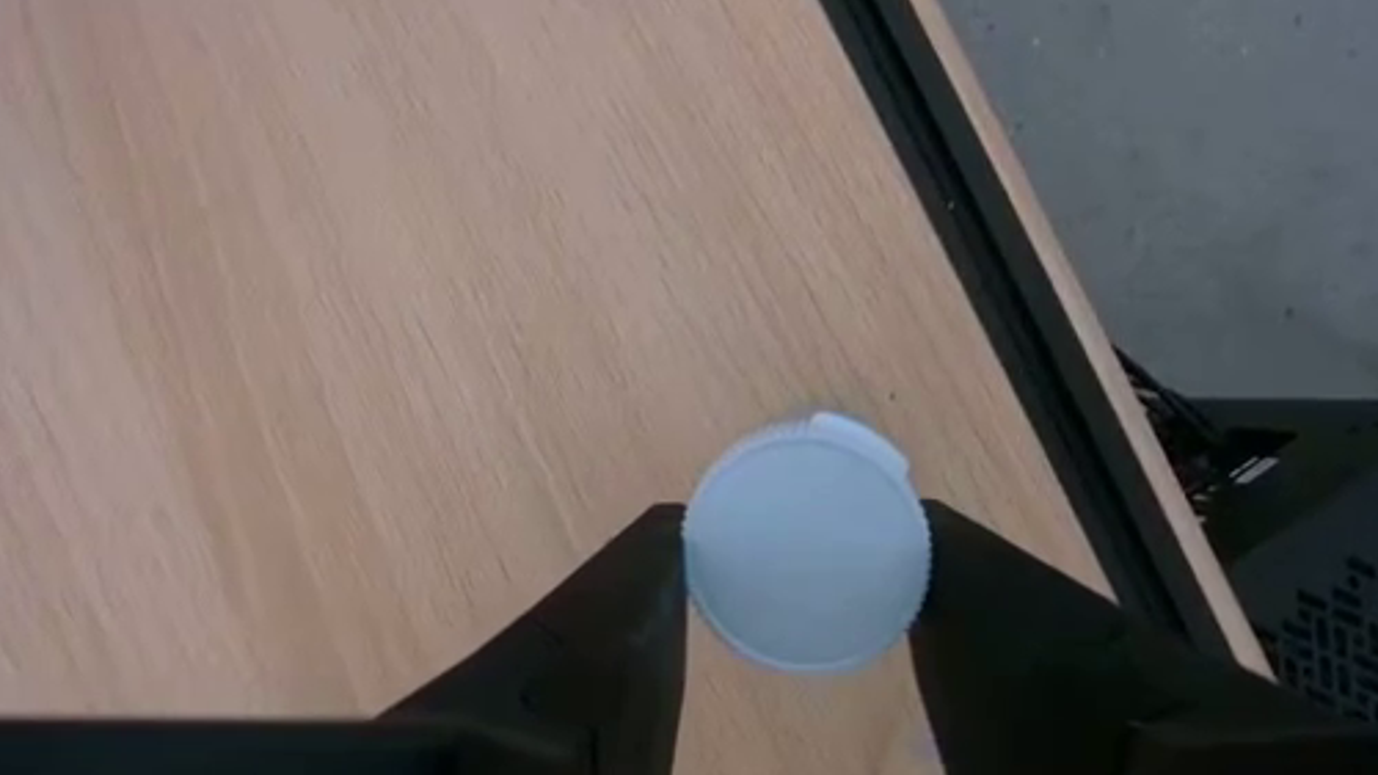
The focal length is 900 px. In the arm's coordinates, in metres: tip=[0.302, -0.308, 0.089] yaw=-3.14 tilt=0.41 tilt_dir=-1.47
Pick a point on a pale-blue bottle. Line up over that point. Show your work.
Pale-blue bottle: at (808, 544)
Going straight down, the gripper lands at: (791, 537)
Offset right in the image ≈ 0.001 m
Offset up in the image ≈ 0.002 m
Image right, in the arm's axes = (cos(yaw), sin(yaw)) = (cos(-3.14), sin(-3.14)) = (-1.000, -0.002)
Image up, in the arm's axes = (-sin(yaw), cos(yaw)) = (0.002, -1.000)
Move = offset right * image right + offset up * image up = 0.001 * (-1.000, -0.002) + 0.002 * (0.002, -1.000) = (-0.001, -0.002) m
New position = tip + move = (0.302, -0.308) + (-0.001, -0.002) = (0.301, -0.310) m
Distance to move = sqrt((-0.001)^2 + (-0.002)^2) = 0.002 m
Lined up already (within 0.02 m)? 0.002 < 0.02, so yes
